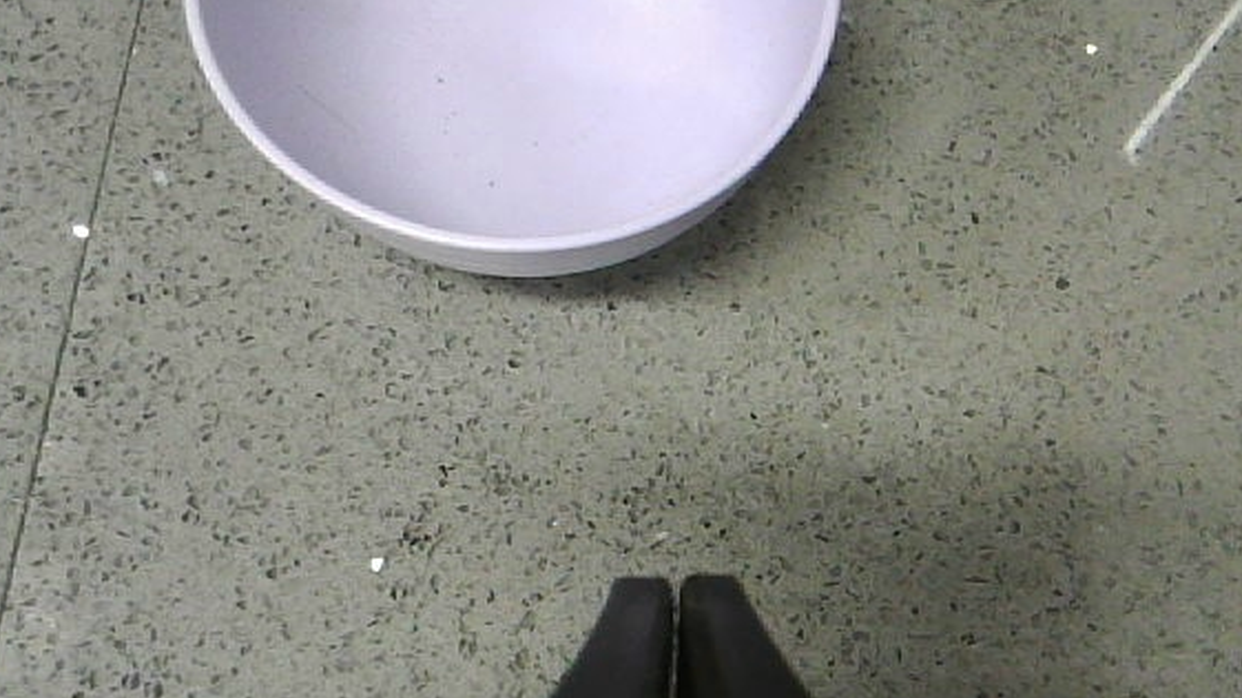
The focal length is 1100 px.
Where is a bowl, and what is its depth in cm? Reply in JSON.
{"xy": [525, 80], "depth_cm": 27.3}
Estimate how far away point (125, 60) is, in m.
0.279
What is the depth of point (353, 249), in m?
0.265
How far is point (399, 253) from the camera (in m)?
0.265
